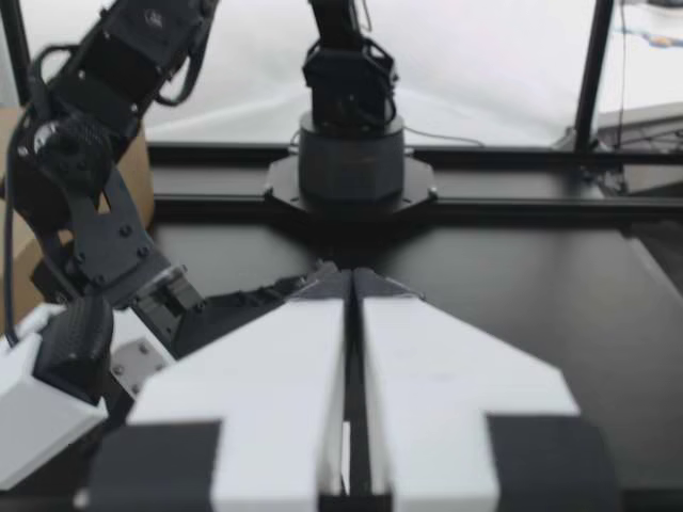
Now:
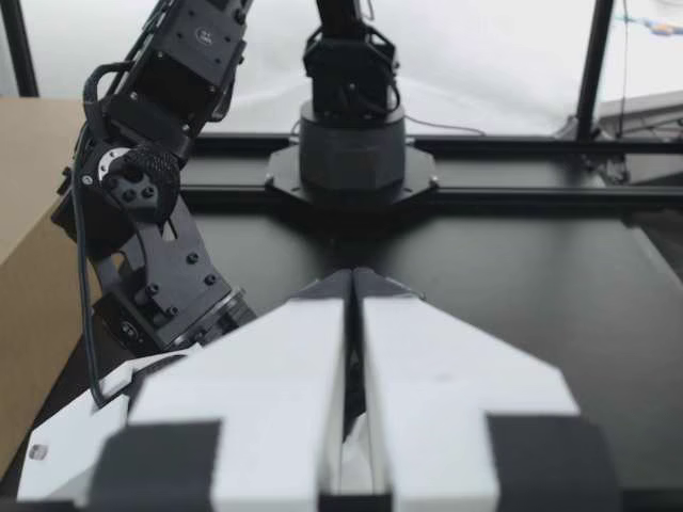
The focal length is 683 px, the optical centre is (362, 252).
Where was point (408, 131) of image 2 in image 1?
[407, 142]
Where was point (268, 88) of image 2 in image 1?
[268, 98]
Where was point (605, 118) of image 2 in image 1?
[603, 130]
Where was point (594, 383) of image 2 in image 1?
[592, 394]
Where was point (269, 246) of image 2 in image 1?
[268, 256]
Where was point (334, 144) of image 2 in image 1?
[333, 154]
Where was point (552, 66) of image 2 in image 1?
[550, 78]
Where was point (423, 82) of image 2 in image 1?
[422, 93]
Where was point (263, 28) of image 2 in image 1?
[264, 36]
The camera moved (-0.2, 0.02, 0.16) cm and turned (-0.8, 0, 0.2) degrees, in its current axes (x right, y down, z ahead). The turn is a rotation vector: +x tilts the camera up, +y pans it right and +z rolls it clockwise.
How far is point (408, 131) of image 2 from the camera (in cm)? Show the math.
Same point in image 1: (407, 142)
Lens distortion: small
Without the rotation = (407, 142) rotated by (0.8, 0, -0.2) degrees = (407, 132)
Parallax in x = 407 - 408 = -1 px, too small to triangulate
Depth by eye ~ 97.0 cm
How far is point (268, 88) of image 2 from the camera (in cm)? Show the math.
Same point in image 1: (268, 98)
Lens distortion: small
Without the rotation = (268, 98) rotated by (0.8, 0, -0.2) degrees = (267, 88)
Parallax in x = 267 - 268 = -1 px, too small to triangulate
Depth by eye ~ 108.2 cm
